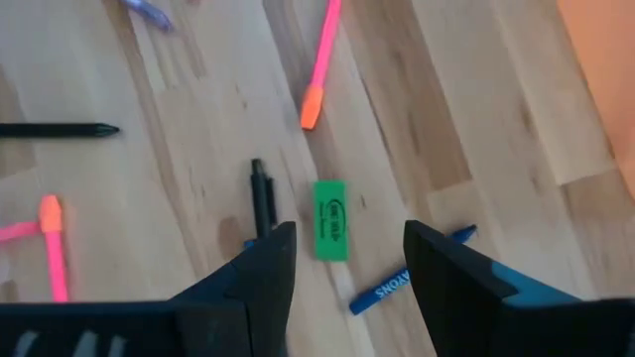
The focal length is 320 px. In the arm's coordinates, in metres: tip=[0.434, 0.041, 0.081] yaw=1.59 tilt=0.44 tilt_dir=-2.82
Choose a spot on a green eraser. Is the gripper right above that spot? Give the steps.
Green eraser: at (330, 218)
Spot straight below the gripper: (361, 217)
Offset right in the image ≈ -0.018 m
Offset up in the image ≈ 0.000 m
Image right, in the arm's axes = (cos(yaw), sin(yaw)) = (cos(1.59), sin(1.59)) = (-0.019, 1.000)
Image up, in the arm's axes = (-sin(yaw), cos(yaw)) = (-1.000, -0.019)
Move = offset right × image right + offset up × image up = -0.018 × (-0.019, 1.000) + 0.000 × (-1.000, -0.019) = (0.000, -0.018) m
New position = tip + move = (0.434, 0.041) + (0.000, -0.018) = (0.434, 0.023) m
Distance to move = √(0.000² + (-0.018)²) = 0.018 m
Lined up (within 0.02 m)? 0.018 < 0.02, so yes
